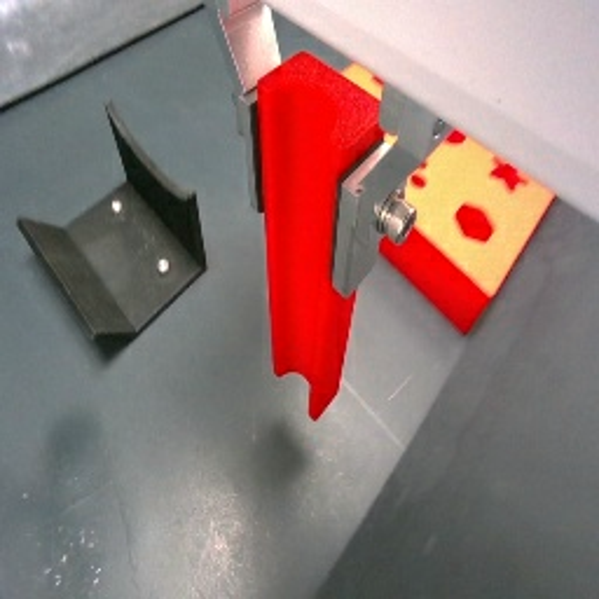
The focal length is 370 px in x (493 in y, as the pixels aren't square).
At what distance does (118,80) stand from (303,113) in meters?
0.43

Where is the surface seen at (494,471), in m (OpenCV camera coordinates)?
(0.126, 0.081, 0.226)

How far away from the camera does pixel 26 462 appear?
0.26m

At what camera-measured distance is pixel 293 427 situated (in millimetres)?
288

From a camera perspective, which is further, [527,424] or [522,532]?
[527,424]

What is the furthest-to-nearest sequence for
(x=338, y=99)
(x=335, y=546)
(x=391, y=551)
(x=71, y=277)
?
(x=71, y=277)
(x=335, y=546)
(x=391, y=551)
(x=338, y=99)

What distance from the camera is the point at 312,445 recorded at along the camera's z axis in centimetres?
28.3

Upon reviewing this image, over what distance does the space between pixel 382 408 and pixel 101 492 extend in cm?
21.7

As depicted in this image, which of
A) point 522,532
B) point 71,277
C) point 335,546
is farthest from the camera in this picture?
point 71,277

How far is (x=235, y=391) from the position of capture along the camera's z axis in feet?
0.97

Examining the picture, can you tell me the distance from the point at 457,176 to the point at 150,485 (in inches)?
13.07

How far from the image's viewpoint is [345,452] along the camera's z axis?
282 mm

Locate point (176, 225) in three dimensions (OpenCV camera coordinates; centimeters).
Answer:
(-10.5, -5.0, 32.9)

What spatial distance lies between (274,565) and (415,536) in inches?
3.72

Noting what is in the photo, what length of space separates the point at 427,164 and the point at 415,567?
26.2cm

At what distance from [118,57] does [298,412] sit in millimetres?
425

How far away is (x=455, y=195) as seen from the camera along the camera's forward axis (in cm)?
33.5

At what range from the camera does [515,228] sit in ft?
1.06

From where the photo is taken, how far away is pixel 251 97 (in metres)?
0.13

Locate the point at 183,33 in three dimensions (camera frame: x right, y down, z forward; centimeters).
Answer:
(-15.2, -27.9, 50.6)

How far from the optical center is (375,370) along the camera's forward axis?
312 millimetres

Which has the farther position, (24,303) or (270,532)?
(24,303)

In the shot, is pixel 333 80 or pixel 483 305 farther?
pixel 483 305
